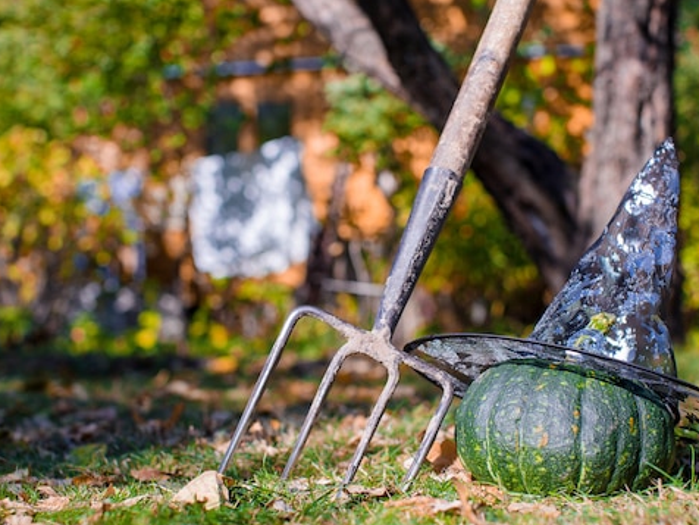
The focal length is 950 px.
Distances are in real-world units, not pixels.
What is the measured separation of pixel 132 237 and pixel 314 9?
379 centimetres

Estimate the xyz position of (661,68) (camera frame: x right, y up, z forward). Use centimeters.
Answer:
(173, 107, 525)

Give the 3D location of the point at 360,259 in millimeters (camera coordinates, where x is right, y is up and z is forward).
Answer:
(97, 26, 8352)

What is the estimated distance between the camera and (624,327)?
2.66 m

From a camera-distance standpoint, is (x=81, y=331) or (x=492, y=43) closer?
(x=492, y=43)

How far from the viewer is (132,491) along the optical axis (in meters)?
2.73

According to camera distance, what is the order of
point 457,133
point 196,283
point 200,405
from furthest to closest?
1. point 196,283
2. point 200,405
3. point 457,133

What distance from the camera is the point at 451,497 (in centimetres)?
261

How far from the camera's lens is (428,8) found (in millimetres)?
8977

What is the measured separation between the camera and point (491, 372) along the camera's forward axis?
9.24 ft

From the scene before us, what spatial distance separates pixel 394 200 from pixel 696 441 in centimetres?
525

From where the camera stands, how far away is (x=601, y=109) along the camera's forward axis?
531 cm

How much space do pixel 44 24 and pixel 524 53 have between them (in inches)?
172

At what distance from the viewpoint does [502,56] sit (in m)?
3.04

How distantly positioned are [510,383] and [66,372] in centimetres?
471

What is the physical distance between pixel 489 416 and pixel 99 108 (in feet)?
23.3

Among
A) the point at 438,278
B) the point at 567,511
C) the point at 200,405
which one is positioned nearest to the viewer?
the point at 567,511

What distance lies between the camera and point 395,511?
243cm

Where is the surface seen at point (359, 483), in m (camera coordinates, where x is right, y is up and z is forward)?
(0.03, -0.66, 2.81)

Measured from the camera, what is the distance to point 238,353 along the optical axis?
25.5ft

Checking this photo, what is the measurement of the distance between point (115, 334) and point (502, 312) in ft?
12.5

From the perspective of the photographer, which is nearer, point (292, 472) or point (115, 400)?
point (292, 472)

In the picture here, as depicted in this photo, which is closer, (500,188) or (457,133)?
(457,133)
